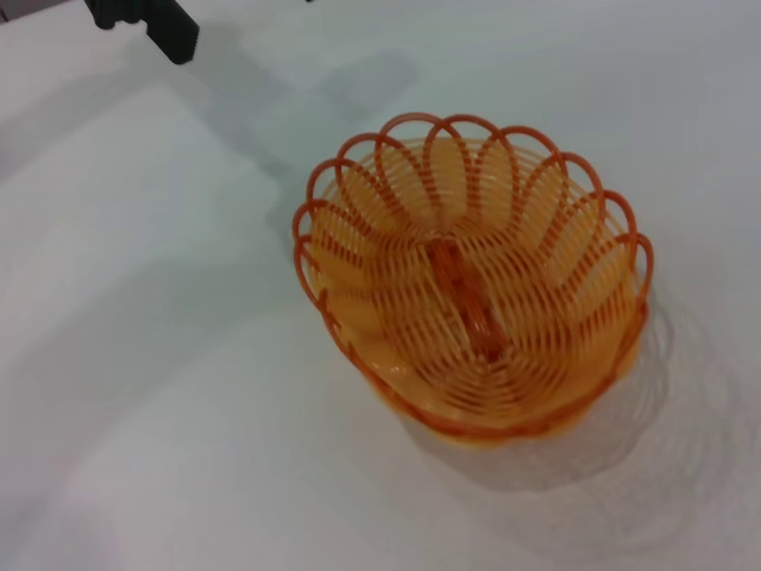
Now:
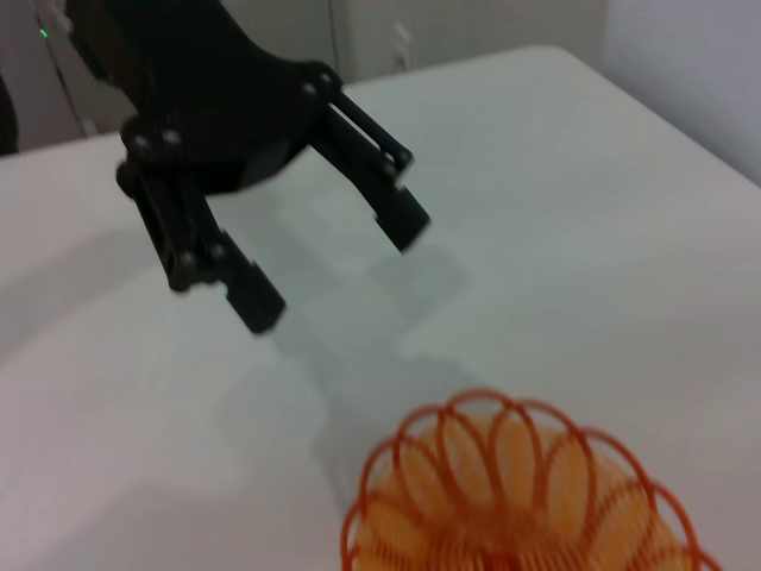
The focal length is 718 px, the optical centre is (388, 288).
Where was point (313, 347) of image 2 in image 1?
[266, 141]
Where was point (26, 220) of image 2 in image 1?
out of view
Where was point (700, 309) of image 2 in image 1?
[623, 57]
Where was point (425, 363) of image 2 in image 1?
hidden
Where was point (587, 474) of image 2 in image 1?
[510, 168]
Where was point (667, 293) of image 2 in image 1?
[592, 49]
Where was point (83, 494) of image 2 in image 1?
[73, 274]
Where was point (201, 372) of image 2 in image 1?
[165, 174]
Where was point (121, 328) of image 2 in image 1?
[86, 153]
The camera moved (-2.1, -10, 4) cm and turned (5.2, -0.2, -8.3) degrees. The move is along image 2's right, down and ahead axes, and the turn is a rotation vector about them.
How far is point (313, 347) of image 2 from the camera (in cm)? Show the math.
In image 1: (266, 141)
Lens distortion: small
Without the rotation = (266, 141) rotated by (-5.2, 0.2, 8.3) degrees = (288, 192)
Shift in y = 192 - 347 = -155 px
Pixels from centre = 192 - 288 = -96 px
Depth = (focal length * move down - pixels from centre * move ahead) / shift = (718 * (-10) - (-96) * 4) / (-155) = (-7180 - (-384)) / (-155) = -6796 / (-155) = 43.8 cm
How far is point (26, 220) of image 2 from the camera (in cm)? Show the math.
In image 1: out of view, so can't triangulate
Depth by eye ≈ 54.9 cm
